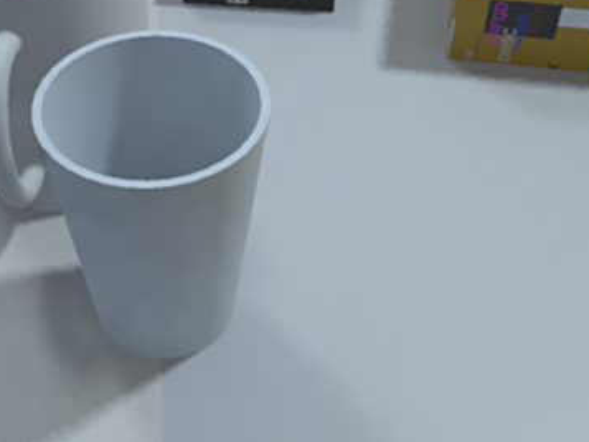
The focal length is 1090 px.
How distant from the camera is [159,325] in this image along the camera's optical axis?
39.5 centimetres

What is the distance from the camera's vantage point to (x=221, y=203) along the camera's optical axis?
353 millimetres

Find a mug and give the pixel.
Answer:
(28, 22)

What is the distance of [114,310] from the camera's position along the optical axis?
15.57 inches

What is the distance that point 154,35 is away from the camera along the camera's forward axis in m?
0.384

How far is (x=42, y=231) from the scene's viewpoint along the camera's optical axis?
1.501 feet

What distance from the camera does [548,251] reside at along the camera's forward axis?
1.513 ft

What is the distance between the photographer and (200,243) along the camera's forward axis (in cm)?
36.2

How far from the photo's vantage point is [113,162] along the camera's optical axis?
0.410 meters

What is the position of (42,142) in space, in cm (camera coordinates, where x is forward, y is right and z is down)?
(34.5, -8.0, -2.5)

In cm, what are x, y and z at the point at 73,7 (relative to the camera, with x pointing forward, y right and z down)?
(39.7, -8.0, -7.7)
